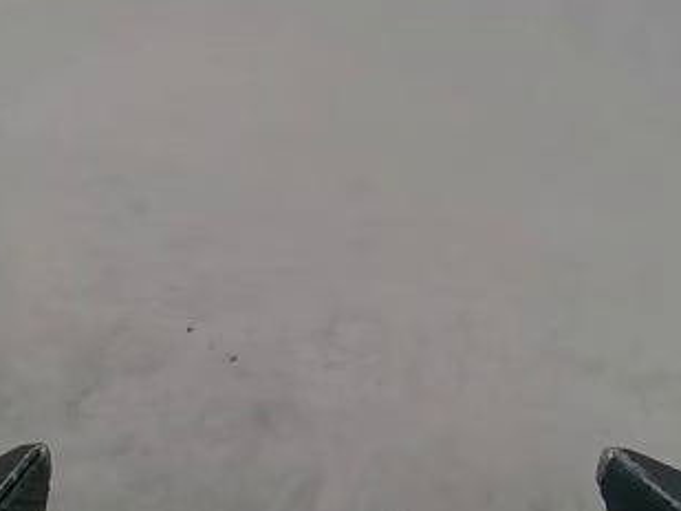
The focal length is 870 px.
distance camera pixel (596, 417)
Maybe 19.4 cm.

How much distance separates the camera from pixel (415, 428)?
18.9 cm or so.

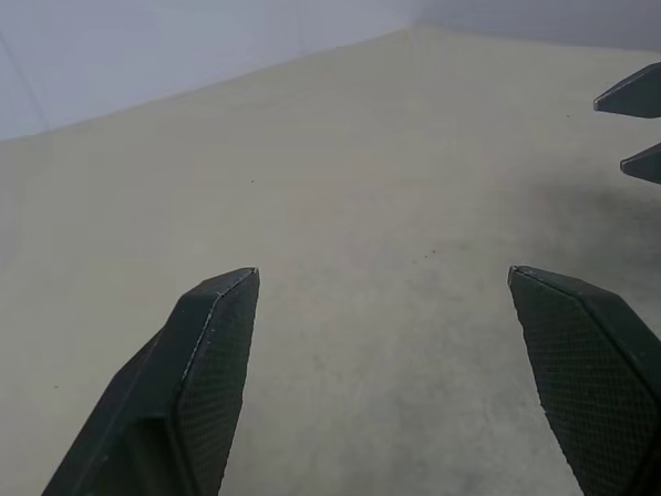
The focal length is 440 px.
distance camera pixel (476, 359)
Maybe 18.5 cm.

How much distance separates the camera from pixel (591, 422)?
7.1 cm or so.

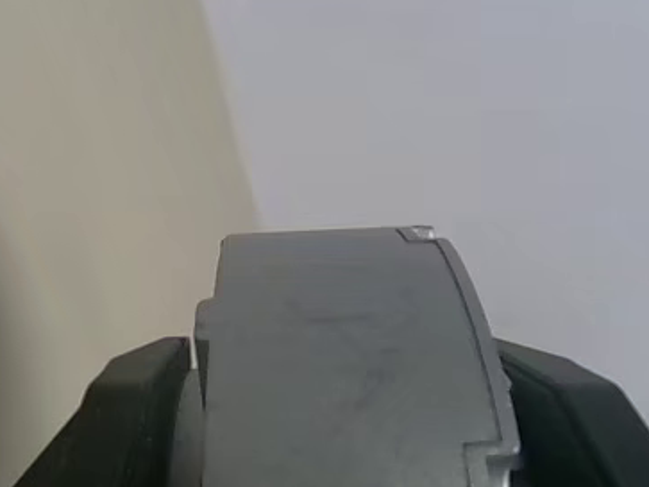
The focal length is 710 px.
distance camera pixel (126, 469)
Maybe 6.2 cm.

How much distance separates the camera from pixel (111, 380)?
7.5 cm or so.

